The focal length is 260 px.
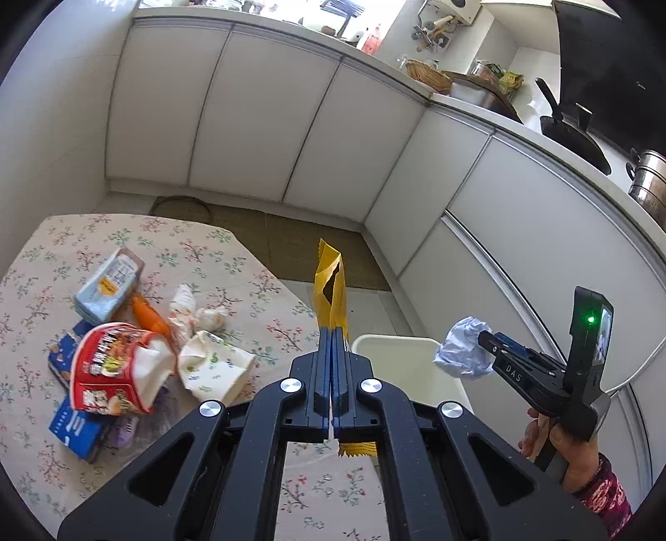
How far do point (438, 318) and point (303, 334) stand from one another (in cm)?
51.6

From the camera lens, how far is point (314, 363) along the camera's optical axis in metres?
0.094

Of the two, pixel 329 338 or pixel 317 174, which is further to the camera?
pixel 317 174

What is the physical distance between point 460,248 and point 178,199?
1.053 m

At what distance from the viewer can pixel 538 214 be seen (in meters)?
0.464

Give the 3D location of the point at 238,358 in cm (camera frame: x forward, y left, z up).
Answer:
(26.0, 10.4, -9.6)

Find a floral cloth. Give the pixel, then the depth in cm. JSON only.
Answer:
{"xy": [196, 250], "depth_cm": 39.5}

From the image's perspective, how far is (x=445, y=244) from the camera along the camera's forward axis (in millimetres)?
747

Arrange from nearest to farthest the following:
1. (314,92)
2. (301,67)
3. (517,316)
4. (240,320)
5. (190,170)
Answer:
(240,320)
(517,316)
(301,67)
(314,92)
(190,170)

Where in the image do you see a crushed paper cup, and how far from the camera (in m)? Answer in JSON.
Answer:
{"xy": [212, 366], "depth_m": 0.250}

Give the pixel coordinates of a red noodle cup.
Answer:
(113,371)

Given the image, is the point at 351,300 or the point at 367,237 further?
the point at 367,237

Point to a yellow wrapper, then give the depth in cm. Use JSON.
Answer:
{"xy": [329, 287], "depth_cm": 13.9}

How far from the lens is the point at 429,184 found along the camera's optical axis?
0.832 meters

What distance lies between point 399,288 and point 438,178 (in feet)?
1.448

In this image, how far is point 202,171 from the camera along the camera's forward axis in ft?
2.729

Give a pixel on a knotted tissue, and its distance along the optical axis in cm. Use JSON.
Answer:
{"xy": [192, 312], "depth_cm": 29.3}

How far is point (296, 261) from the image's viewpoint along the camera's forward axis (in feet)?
3.030

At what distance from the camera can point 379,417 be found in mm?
68

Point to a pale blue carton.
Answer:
(108,287)

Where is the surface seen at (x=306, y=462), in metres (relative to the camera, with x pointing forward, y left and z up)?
(0.231, 0.030, -0.216)

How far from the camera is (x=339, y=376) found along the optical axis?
8.6 cm

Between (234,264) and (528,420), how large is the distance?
726 mm
